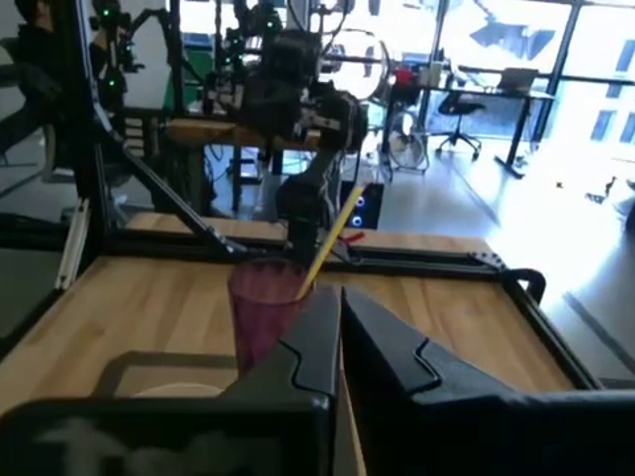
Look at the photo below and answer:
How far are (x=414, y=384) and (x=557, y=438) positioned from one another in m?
0.027

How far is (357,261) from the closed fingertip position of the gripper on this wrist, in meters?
0.668

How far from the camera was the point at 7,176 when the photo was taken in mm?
3231

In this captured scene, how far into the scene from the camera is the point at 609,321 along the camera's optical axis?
7.105ft

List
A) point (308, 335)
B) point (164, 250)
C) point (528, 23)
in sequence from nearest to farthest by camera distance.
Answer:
point (308, 335)
point (164, 250)
point (528, 23)

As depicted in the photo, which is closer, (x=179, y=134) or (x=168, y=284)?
(x=168, y=284)

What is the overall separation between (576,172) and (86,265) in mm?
4457

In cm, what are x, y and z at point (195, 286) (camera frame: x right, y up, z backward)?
(-19.8, -7.8, -69.2)

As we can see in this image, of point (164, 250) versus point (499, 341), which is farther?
point (164, 250)

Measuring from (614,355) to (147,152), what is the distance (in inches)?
87.82

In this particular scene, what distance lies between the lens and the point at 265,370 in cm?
6.4

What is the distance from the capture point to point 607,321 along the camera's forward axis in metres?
2.165

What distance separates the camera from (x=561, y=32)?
4085 mm

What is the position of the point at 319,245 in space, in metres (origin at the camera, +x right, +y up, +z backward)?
(0.003, -0.013, -0.763)

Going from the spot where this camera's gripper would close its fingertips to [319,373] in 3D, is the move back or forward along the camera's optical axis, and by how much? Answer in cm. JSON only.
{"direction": "back", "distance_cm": 4.5}

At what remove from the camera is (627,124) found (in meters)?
4.188

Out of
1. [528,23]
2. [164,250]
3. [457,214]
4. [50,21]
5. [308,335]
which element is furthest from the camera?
[528,23]

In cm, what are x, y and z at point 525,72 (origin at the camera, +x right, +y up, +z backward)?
(190.3, 151.9, -395.0)

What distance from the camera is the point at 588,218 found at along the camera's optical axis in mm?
3392

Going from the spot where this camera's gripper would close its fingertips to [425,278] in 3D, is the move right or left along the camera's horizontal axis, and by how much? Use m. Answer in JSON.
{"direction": "right", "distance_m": 0.184}

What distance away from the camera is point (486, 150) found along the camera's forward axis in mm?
4629

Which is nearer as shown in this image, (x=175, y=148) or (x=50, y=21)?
(x=50, y=21)

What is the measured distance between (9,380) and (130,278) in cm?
23.7

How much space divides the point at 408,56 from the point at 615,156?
2.287 m

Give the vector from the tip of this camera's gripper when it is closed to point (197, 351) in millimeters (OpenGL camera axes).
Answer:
(-164, -129, -449)

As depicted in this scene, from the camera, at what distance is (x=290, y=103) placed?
488mm

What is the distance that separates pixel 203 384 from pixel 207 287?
0.208 m
